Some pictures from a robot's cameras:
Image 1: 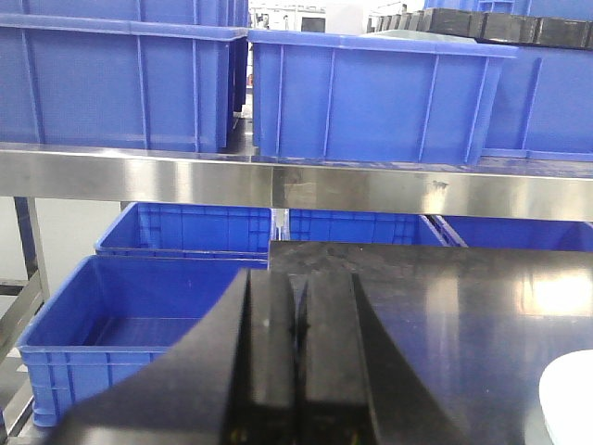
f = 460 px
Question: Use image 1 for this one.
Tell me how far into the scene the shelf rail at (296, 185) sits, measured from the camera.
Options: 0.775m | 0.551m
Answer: 0.551m

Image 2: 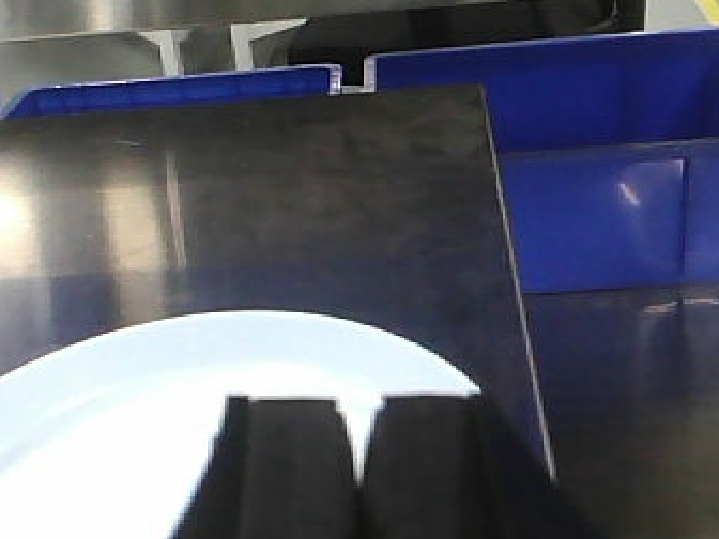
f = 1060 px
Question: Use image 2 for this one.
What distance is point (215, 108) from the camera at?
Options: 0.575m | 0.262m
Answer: 0.575m

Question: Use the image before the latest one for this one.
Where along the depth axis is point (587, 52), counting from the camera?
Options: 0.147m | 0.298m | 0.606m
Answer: 0.606m

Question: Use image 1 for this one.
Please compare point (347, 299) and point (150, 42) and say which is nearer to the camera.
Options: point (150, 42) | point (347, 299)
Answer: point (347, 299)

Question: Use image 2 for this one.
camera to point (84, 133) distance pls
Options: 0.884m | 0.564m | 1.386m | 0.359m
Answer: 0.564m

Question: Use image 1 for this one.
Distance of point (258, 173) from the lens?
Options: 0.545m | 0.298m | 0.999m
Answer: 0.545m

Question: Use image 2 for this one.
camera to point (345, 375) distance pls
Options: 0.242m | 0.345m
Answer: 0.345m

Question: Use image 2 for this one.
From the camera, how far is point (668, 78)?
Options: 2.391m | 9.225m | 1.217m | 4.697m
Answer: 1.217m

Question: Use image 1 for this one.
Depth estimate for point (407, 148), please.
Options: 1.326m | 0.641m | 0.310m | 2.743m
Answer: 0.641m

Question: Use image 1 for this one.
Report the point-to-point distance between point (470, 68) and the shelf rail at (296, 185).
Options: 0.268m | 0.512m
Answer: 0.268m

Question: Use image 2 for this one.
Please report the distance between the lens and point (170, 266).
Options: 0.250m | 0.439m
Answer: 0.439m

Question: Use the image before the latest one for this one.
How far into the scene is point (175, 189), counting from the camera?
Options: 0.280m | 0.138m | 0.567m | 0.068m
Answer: 0.567m

